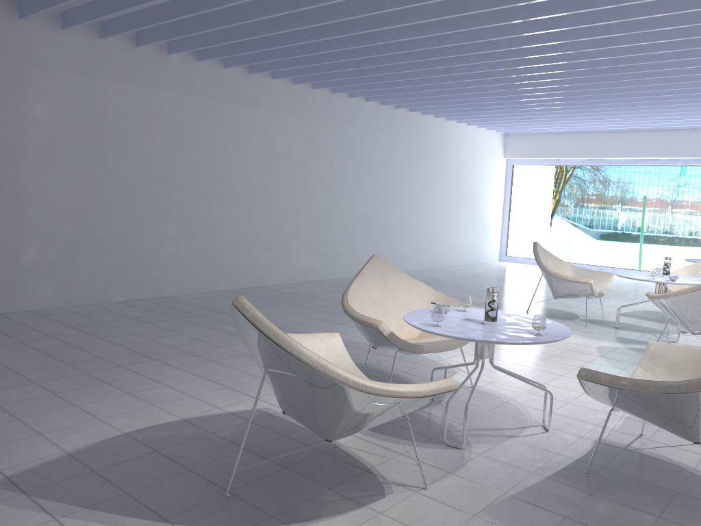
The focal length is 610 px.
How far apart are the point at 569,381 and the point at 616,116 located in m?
6.31

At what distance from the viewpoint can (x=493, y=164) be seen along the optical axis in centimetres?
1144

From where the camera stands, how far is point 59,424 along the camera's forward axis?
2852mm

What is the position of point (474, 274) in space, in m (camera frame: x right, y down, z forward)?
(1.96, 0.18, 9.63)

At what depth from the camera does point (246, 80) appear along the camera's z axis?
6.87 metres

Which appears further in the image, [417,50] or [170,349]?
[417,50]

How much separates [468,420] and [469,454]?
1.40ft

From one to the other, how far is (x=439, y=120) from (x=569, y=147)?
2670mm

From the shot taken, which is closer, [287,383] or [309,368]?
[309,368]

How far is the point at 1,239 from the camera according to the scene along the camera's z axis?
5116 mm

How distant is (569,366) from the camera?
436 cm

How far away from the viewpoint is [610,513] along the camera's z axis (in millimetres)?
2275

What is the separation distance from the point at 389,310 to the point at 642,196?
968 cm

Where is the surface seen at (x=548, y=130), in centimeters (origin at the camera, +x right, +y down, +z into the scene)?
(350, -234, 1073)

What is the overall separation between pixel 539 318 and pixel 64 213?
175 inches

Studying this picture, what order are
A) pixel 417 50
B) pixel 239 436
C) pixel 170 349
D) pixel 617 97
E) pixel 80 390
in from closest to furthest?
pixel 239 436 < pixel 80 390 < pixel 170 349 < pixel 417 50 < pixel 617 97

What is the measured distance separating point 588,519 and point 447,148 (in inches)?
334

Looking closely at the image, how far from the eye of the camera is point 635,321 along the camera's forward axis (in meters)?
6.22

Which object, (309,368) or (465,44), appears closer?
(309,368)

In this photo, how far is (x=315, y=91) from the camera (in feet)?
25.3

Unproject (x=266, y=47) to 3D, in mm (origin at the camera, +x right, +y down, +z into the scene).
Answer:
(-780, -2002, 5644)

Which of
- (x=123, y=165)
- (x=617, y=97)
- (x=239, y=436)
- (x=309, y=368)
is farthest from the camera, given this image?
(x=617, y=97)

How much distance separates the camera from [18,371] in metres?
3.62
